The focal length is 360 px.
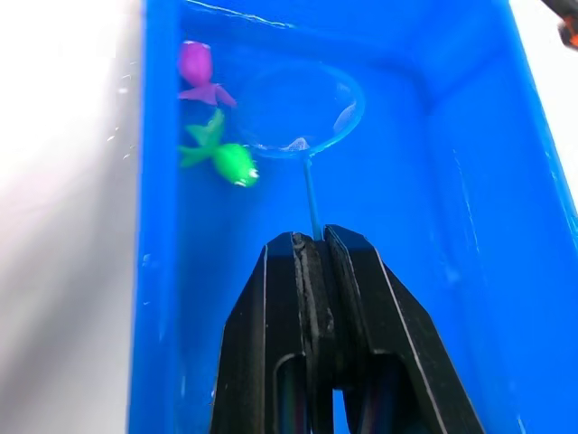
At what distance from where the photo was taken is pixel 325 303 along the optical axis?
66mm

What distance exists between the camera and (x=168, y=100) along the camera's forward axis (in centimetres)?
12.0

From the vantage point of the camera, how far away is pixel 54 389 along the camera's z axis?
139mm

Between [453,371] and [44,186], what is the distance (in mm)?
175

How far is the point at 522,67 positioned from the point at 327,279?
0.19 metres

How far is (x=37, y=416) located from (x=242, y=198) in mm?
120

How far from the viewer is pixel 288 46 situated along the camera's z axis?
210mm

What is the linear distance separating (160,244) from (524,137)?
7.38 inches

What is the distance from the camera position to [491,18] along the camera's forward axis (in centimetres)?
19.6

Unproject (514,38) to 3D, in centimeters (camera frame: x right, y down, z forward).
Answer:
(12.2, -9.5, 18.9)

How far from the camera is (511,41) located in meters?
0.19

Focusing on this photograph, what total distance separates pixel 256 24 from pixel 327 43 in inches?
1.80

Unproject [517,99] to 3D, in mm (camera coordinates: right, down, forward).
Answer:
(122, -62, 187)

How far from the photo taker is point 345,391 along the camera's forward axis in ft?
0.21

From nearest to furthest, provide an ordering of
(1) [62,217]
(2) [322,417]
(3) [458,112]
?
1. (2) [322,417]
2. (1) [62,217]
3. (3) [458,112]

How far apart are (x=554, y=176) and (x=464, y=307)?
87 mm

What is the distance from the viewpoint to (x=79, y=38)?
18.2 cm

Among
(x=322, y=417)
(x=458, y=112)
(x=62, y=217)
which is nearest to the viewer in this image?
(x=322, y=417)

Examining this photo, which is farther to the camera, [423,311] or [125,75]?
[125,75]

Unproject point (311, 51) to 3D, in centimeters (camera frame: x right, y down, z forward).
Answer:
(1.3, -10.0, 21.5)

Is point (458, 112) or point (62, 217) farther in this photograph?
point (458, 112)

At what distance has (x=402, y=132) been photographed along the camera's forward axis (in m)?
0.23
